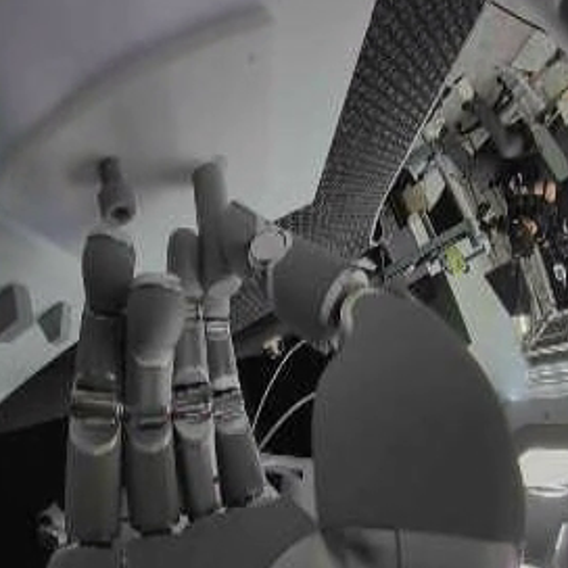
Input: Estimate how far from the lens the peg at (109, 184) is. Use a full sentence.
Output: Along the camera's viewing axis, the peg at (109, 184) is 91 millimetres out.
Input: Estimate how far from the lens point (362, 228) is. Use a full sentence.
Output: Along the camera's viewing axis, point (362, 228) is 436 millimetres out.
Input: Estimate how far from the lens point (489, 182) is. Use a full sentence.
Output: Along the camera's viewing axis, point (489, 182) is 2236 millimetres out.
Input: Estimate how far from the lens point (328, 239) is. Use a full sentence.
Output: Along the camera's viewing axis, point (328, 239) is 403 millimetres out.
Input: Estimate how far from the lens point (259, 40) is. Use a full sentence.
Output: Along the camera's viewing axis, point (259, 40) is 97 millimetres out.
Input: Estimate how far from the lens point (111, 132) is. Use a full sentence.
Output: Along the camera's viewing axis, point (111, 132) is 91 millimetres out.
Input: Tell me the distance from the viewpoint to point (174, 138). Use a full sentence.
Output: The distance from the camera to point (174, 138) is 114 millimetres.
